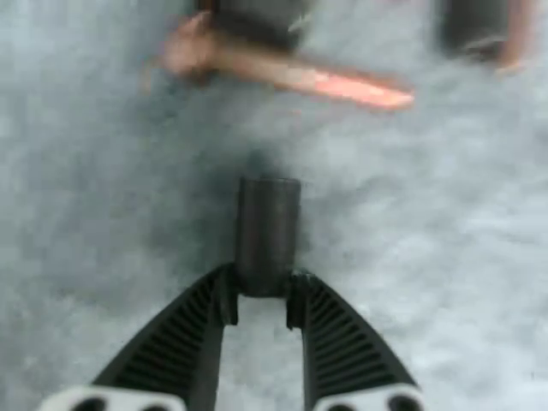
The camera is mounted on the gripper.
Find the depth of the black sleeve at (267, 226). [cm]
11.1
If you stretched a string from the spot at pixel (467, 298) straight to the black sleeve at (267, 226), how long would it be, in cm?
7.2
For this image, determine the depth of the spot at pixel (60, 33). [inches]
4.9
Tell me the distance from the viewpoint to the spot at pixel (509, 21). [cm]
11.8
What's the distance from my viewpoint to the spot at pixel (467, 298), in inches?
5.0
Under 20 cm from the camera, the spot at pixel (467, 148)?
yes
